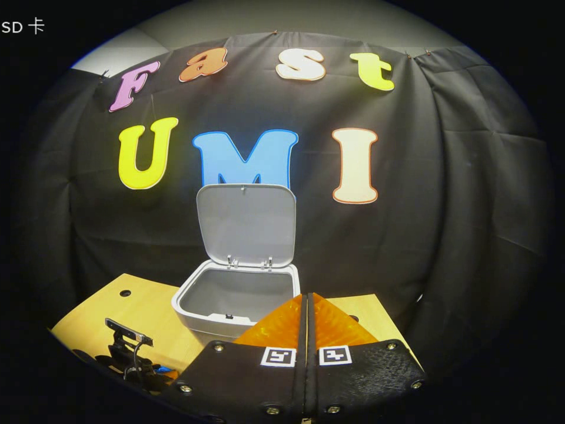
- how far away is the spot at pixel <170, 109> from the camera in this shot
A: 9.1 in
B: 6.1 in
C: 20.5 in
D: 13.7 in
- C
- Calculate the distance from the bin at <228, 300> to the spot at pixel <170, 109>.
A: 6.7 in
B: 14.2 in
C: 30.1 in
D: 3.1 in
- C
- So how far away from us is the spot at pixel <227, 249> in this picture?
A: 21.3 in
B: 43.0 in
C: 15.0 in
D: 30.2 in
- C
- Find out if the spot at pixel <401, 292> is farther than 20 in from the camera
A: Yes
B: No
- A
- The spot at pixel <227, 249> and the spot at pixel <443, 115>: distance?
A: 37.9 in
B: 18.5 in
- A
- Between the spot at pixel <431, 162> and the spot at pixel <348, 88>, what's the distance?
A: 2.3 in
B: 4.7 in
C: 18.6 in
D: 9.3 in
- C
